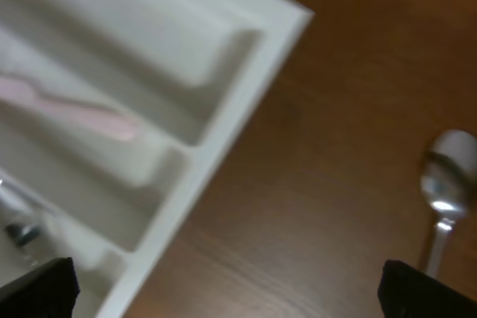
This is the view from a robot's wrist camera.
Is the spoon seen at x=455, y=167 positioned less than 10 cm from the arm's fingertips?
(a) No (b) Yes
Answer:
a
Is the white container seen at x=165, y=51 further left than the gripper is?
(a) No (b) Yes
Answer:
b
What's the vertical misalignment between the gripper heading and the white container, seen in the wrist cam?
(a) up 4.1 cm (b) down 4.1 cm
Answer:
a
Advance the TCP 10 cm along its approach direction: would it remain short of the white container?
(a) No (b) Yes
Answer:
b
